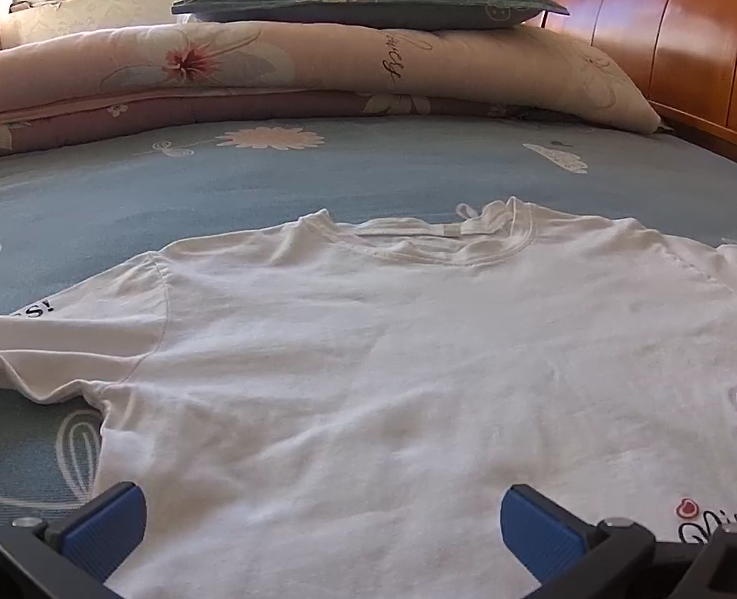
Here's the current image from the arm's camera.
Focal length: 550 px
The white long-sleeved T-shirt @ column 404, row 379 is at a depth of 27 cm.
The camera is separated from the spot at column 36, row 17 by 186 cm.
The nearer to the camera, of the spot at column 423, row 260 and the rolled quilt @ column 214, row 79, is the spot at column 423, row 260.
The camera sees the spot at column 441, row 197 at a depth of 52 cm.
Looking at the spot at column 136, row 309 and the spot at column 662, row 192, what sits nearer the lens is the spot at column 136, row 309.
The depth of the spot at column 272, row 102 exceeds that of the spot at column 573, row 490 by 65 cm.
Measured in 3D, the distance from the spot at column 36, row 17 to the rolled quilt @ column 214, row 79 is 186 cm.
